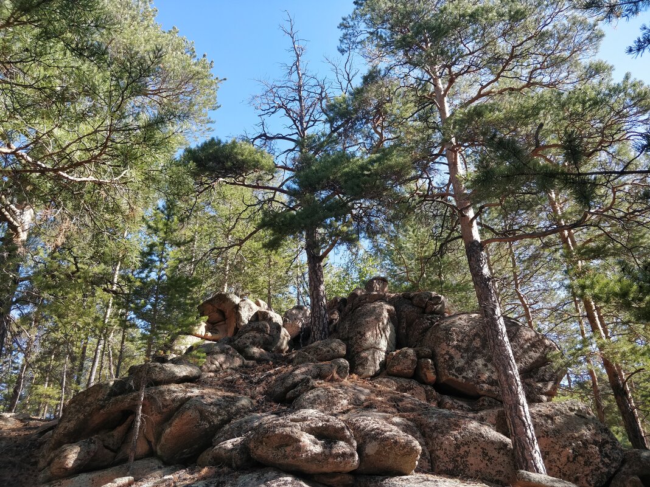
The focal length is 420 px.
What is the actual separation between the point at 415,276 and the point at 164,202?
31.1 ft

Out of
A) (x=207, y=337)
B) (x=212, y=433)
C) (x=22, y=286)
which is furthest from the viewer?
(x=207, y=337)

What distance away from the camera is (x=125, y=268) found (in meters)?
14.8

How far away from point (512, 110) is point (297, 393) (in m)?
7.71

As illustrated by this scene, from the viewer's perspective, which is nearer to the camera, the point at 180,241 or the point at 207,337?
the point at 180,241

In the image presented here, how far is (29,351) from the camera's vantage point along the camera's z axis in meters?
7.97

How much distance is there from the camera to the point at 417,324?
11.5 metres

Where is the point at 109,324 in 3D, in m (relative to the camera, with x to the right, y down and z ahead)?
(-6.42, 2.41, 12.59)

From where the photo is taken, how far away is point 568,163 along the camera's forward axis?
6156 mm

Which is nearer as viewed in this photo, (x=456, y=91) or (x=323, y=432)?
(x=323, y=432)

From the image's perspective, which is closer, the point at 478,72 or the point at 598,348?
the point at 598,348

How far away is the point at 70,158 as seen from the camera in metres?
6.28

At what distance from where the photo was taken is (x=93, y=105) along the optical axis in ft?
24.1

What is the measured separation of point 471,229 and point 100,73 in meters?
7.80

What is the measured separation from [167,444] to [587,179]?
8391 millimetres

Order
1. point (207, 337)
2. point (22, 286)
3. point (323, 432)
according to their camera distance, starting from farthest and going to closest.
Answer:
point (207, 337) > point (22, 286) > point (323, 432)

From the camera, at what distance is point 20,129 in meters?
7.20

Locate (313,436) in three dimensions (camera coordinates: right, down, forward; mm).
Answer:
(-174, 2980, 6535)

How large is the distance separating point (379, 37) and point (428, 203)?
15.1 feet

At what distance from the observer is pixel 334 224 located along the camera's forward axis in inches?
452

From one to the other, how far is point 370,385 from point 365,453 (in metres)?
2.98

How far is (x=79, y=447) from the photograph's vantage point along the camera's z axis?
837cm

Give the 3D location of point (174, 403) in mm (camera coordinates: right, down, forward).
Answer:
(-3103, 3310, 8750)
